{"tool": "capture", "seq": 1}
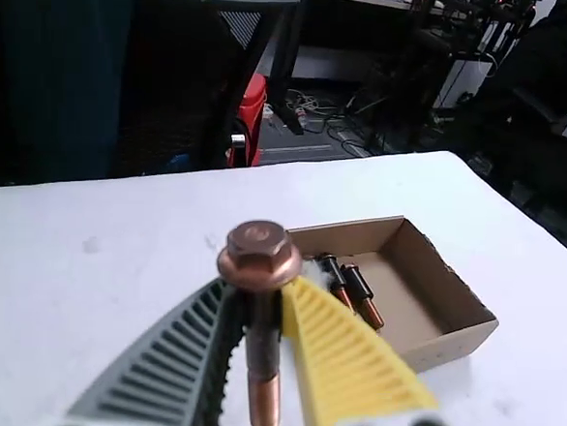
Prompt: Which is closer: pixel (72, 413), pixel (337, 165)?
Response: pixel (72, 413)

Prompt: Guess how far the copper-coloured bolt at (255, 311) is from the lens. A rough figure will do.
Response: ~12 cm

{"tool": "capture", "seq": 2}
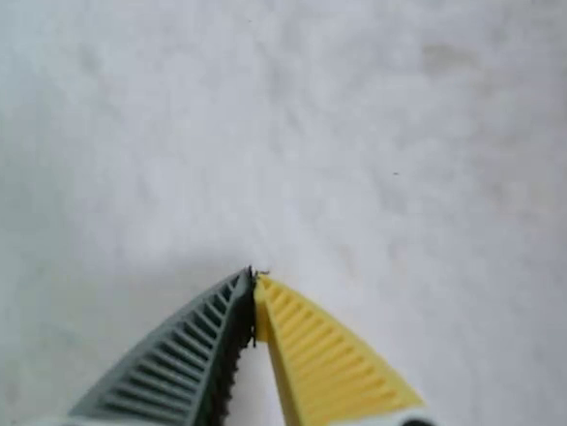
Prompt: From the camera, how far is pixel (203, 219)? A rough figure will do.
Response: ~14 cm

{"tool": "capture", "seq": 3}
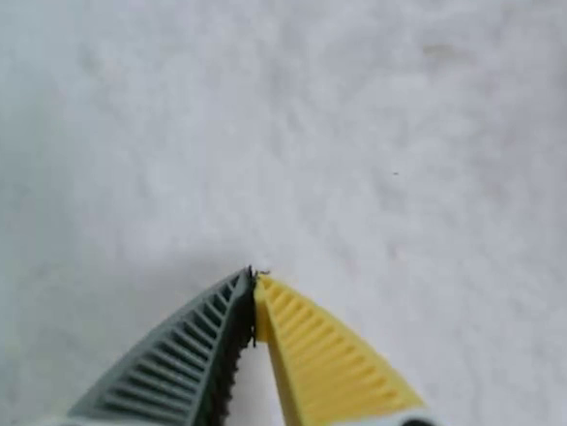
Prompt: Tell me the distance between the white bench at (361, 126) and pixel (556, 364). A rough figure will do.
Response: ~9 cm

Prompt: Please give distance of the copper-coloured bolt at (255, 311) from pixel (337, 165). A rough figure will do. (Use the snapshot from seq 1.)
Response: ~56 cm

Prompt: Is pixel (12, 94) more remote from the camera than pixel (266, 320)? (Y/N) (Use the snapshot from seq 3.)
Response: Y

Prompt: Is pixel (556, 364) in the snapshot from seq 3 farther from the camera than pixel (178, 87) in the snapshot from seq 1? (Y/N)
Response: N

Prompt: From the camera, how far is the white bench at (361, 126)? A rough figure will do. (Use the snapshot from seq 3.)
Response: ~14 cm

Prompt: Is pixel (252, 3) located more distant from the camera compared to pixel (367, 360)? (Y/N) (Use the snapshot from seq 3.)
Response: Y

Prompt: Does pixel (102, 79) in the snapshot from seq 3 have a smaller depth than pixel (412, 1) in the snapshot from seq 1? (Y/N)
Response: Y

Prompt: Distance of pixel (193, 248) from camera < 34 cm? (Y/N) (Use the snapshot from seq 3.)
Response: Y

